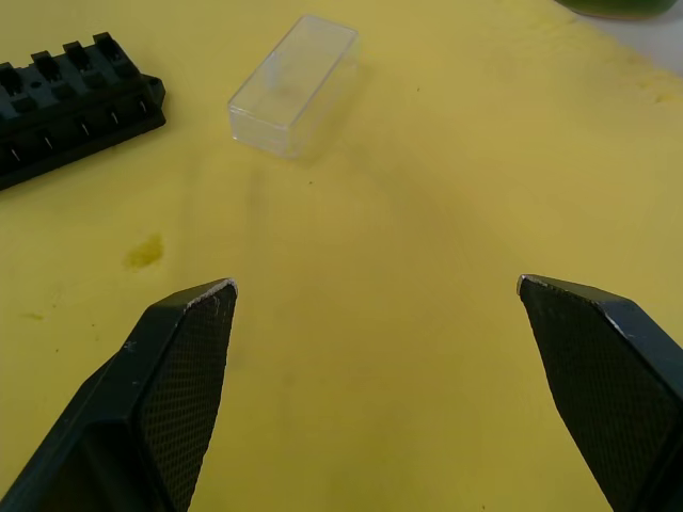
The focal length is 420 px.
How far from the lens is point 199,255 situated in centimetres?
16.4

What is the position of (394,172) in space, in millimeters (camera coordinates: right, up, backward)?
(27, 38, -200)

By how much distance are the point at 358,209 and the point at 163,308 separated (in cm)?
12.1

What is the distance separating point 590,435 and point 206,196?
0.157 m

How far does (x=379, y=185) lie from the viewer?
0.194 meters

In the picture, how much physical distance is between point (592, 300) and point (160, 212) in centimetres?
15.6

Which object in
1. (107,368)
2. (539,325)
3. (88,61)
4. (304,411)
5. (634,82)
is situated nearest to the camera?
(107,368)

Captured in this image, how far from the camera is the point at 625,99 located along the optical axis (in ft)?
0.783

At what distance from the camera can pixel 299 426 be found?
13.2cm

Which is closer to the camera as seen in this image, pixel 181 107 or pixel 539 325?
pixel 539 325

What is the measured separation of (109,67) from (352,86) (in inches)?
4.59

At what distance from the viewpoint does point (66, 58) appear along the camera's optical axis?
0.604 ft

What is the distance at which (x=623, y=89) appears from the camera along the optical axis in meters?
0.243

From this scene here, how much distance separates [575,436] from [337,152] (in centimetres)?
15.5

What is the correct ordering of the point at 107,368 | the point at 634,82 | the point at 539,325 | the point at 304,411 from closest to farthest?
1. the point at 107,368
2. the point at 539,325
3. the point at 304,411
4. the point at 634,82

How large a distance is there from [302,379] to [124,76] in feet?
0.499

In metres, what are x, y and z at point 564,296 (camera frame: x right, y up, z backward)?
(0.046, -0.009, -0.084)

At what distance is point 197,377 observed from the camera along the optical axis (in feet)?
0.251

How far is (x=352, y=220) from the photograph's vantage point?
0.593 ft

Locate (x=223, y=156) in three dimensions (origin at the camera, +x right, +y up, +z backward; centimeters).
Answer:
(-5.2, 4.4, -19.1)

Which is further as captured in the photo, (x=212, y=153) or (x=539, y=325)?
(x=212, y=153)

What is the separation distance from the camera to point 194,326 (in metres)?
0.076

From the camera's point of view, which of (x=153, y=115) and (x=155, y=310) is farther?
(x=153, y=115)
